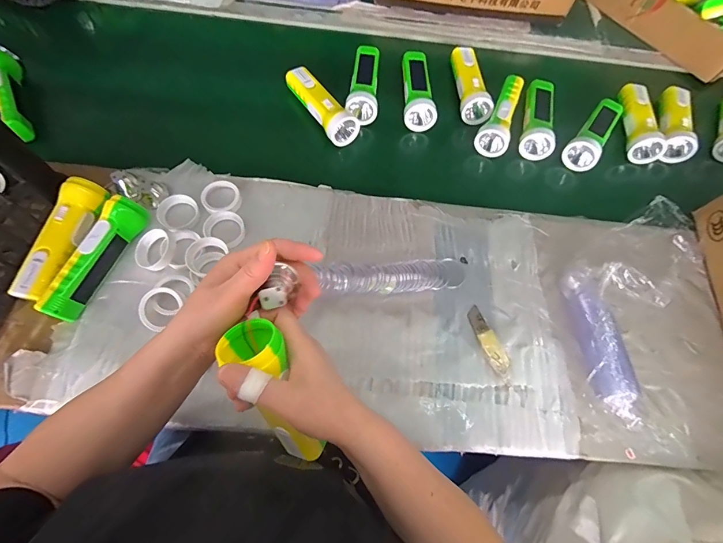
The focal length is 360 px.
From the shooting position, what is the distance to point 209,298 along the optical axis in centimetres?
29.5

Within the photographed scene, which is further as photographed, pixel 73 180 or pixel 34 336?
pixel 73 180

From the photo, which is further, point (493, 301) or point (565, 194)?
point (565, 194)

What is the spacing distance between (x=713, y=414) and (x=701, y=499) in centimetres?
12.4

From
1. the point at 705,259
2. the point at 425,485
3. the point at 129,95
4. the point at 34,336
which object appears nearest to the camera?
the point at 425,485

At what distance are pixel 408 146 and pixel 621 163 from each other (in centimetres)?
35.8

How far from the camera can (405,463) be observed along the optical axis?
304 mm

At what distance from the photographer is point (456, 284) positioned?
19.34 inches

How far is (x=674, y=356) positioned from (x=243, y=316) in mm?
537

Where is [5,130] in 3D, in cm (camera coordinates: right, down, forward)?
(-36.8, -14.5, 37.1)

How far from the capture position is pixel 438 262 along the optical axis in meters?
0.50

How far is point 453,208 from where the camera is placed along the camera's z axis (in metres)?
0.54

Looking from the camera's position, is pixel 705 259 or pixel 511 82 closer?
pixel 705 259

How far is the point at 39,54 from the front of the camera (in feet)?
2.29

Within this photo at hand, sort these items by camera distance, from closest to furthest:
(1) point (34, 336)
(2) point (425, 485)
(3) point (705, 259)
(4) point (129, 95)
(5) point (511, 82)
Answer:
(2) point (425, 485), (1) point (34, 336), (3) point (705, 259), (5) point (511, 82), (4) point (129, 95)

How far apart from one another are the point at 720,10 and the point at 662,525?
751 mm

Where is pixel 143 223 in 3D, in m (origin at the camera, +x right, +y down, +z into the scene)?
(-0.289, -0.064, 0.478)

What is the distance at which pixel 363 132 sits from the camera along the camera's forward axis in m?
0.62

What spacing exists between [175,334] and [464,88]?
571 millimetres

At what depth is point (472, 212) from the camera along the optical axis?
0.54m

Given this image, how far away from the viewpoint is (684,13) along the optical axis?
2.006ft

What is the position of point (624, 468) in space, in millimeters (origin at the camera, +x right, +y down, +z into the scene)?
(324, 242, 443)

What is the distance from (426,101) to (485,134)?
10.7cm
